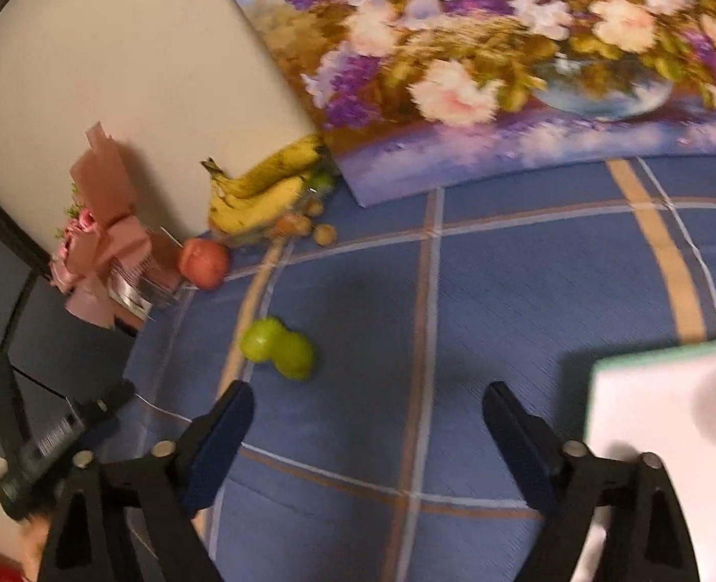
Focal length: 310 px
Going straight from the surface at column 266, row 61 to the surface at column 119, row 248 covers 334 mm.
Measured from the camera, the surface at column 124, row 290 is 408 mm away.
The surface at column 207, row 271 sits 438 mm from the camera.
Measured in 3D, the distance from the surface at column 474, row 83 to the surface at column 145, row 402 is 640 mm.
The image puts the surface at column 145, row 402 at a depth of 423 mm.
Relative to the camera, the surface at column 474, row 83 sits at a depth of 230 mm.
In the comparison between the surface at column 266, row 61 and the surface at column 119, row 248, the closer to the camera is the surface at column 266, row 61.
